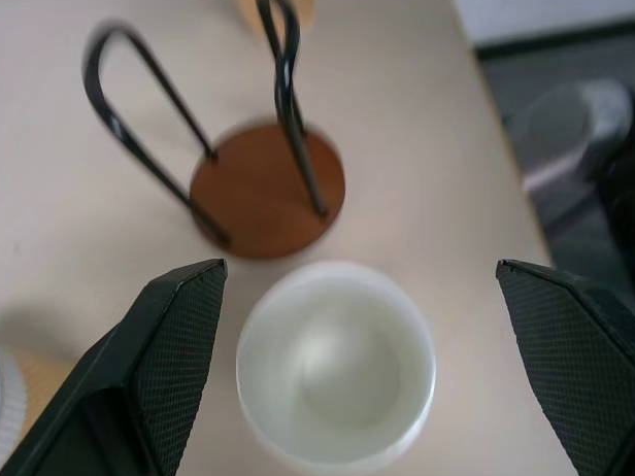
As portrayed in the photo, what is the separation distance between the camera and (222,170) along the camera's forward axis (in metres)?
0.280

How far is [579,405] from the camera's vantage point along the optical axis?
0.071m

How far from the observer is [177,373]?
0.236 ft

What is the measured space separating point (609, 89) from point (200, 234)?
393 mm

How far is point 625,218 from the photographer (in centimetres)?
35.9

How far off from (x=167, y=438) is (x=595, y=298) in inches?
3.12

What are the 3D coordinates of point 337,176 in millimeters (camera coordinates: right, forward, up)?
(13, 270, 41)

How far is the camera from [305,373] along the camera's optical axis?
0.229 m

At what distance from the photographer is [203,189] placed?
0.278m

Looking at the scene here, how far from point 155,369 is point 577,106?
44.5 centimetres

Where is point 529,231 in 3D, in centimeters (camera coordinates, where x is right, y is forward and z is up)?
(13.1, 24.9, 0.4)

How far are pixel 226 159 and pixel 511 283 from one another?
0.225 metres

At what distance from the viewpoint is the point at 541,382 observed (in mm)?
83

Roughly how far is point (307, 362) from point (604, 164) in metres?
0.342

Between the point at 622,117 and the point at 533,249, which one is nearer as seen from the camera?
the point at 533,249

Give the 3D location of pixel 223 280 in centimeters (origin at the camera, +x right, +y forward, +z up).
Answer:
(-2.4, 10.3, -1.1)

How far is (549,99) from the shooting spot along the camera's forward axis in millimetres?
407

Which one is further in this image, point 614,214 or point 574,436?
point 614,214

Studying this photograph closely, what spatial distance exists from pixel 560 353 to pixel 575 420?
0.039ft

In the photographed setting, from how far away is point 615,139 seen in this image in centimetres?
36.7

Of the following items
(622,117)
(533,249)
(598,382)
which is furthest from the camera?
(622,117)

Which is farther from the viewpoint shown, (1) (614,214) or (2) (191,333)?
(1) (614,214)

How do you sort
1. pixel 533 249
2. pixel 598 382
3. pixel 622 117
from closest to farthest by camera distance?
pixel 598 382, pixel 533 249, pixel 622 117
